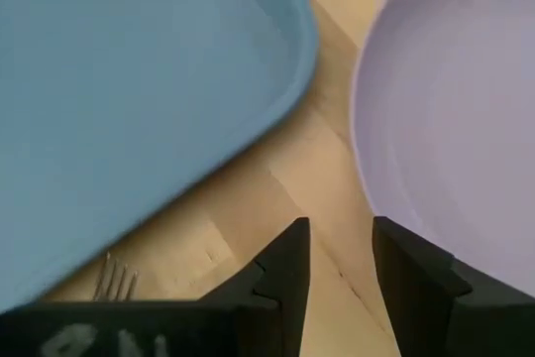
Is the plate at (493, 129) within a radius of 7 centimeters around the gripper fingertips?
=> no
If I wanted my jaws lined up with the tray at (128, 118), how far would I slide sideways?
=> 13.6 centimeters to the left
would 6 centimeters of forward travel leave the gripper short of the tray at (128, 118)
=> yes
For alignment with the tray at (128, 118), how much vertical motion in the tool frame does the gripper need?
=> 1.8 centimeters up
